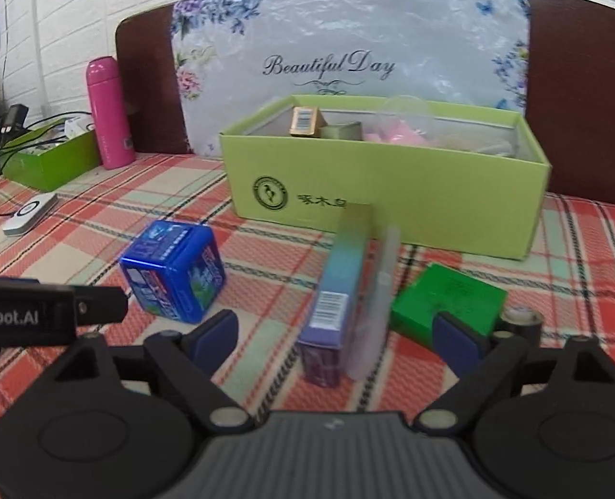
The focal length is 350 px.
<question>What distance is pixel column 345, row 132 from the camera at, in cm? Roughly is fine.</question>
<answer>Pixel column 345, row 132 sits about 35 cm away.</answer>
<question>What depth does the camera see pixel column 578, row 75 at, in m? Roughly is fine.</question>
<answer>Roughly 0.28 m from the viewpoint.</answer>
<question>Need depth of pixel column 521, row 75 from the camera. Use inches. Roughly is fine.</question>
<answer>12 in.</answer>
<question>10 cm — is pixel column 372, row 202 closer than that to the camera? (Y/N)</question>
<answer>N</answer>
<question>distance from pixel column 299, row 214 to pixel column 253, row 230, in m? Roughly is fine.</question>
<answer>roughly 0.05 m</answer>
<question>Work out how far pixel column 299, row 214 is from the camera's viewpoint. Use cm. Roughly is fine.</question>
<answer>Estimated at 32 cm.</answer>
